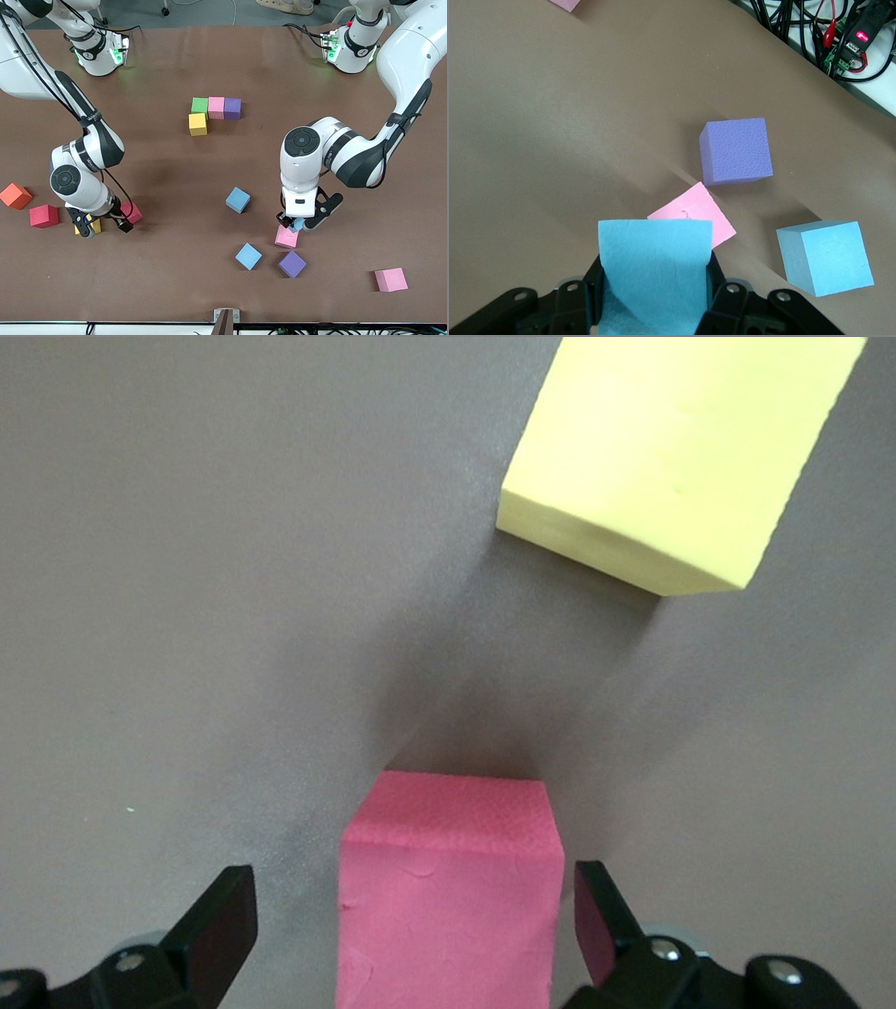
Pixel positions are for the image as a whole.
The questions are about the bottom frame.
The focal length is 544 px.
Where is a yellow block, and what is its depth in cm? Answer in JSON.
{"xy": [688, 449], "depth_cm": 12.1}
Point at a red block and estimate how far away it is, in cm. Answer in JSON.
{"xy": [449, 890], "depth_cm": 14.3}
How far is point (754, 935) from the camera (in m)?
0.197
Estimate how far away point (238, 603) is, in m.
0.195
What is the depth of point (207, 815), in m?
0.206
